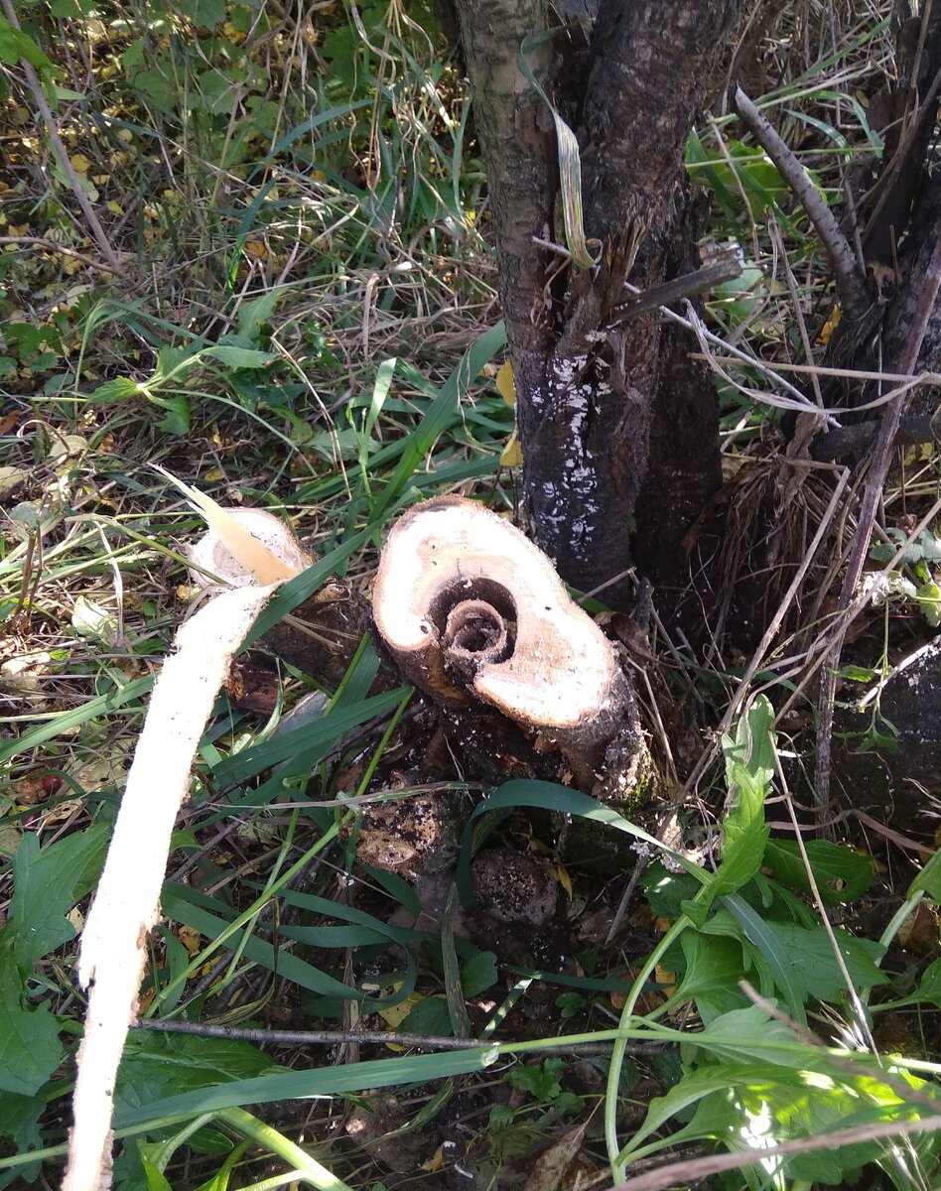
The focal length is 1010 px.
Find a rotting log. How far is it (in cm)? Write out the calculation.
Location: (504, 639)
Edges: (394, 528), (635, 773)
Size in the image = √((635 − 394)² + (773 − 528)²) = 344 px
Physical size ≈ 18.8 cm
Depth = focal length × physical size / size in the image = 1010 × 18.8 / 344 = 55.2 cm
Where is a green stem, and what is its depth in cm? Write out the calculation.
Location: (623, 1048)
Edges: (613, 1179), (680, 915)
Size in the image = √((680 − 613)² + (1179 − 915)²) = 272 px
Physical size ≈ 13.4 cm
Depth = focal length × physical size / size in the image = 1010 × 13.4 / 272 = 49.8 cm
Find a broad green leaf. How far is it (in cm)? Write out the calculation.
Location: (311, 1085)
Edges: (114, 1118), (496, 1053)
Size in the image = √((496 − 114)² + (1118 − 1053)²) = 387 px
Physical size ≈ 20.1 cm
Depth = focal length × physical size / size in the image = 1010 × 20.1 / 387 = 52.5 cm
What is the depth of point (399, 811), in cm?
63.7
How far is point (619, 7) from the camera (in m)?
0.502
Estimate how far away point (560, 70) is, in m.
0.527
